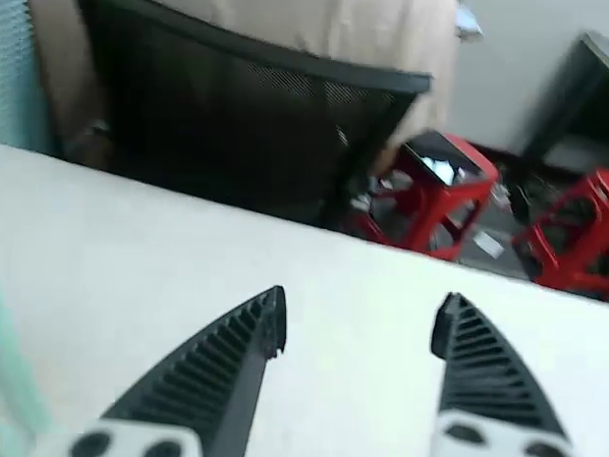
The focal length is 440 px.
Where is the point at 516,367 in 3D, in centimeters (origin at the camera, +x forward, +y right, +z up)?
(9.4, 4.4, -2.9)

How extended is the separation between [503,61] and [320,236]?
1.617 metres

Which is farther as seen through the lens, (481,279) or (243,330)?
(481,279)

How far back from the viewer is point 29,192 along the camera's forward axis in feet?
1.517

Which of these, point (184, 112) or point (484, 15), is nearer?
point (184, 112)

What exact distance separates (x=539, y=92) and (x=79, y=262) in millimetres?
1960

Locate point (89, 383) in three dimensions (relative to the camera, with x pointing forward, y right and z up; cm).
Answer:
(34.3, -16.5, -11.9)

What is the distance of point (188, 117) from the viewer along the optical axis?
0.677 m

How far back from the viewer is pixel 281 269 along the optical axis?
0.466 m

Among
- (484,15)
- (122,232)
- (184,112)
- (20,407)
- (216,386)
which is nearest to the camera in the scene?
(216,386)

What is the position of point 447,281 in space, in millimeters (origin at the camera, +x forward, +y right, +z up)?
(508, 161, -60)

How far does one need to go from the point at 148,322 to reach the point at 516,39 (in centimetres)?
180.4

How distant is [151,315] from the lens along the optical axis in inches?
15.56

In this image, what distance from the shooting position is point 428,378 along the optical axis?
41.9 centimetres

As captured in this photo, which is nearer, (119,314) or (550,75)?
(119,314)

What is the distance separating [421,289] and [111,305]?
1.030ft

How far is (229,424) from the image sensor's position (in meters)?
0.089

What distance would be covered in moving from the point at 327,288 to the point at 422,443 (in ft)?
0.533

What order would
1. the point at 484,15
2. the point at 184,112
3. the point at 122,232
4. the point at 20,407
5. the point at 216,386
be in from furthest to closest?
the point at 484,15
the point at 184,112
the point at 122,232
the point at 20,407
the point at 216,386

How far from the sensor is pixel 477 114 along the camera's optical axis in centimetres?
194.1

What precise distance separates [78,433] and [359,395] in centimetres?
34.4

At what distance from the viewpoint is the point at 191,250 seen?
0.457 meters

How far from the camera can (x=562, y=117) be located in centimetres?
182.8
